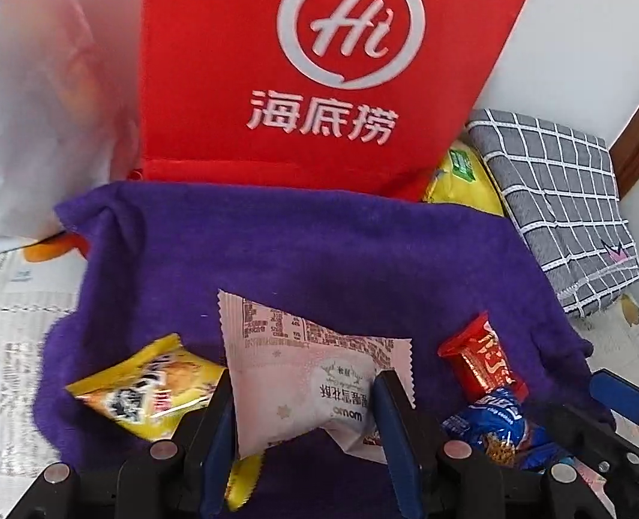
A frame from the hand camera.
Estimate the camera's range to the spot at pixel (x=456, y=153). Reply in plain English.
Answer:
I'd estimate 13 in.
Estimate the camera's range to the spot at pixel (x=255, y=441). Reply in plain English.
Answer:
I'd estimate 4 in.
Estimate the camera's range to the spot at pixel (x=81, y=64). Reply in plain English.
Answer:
I'd estimate 7 in.
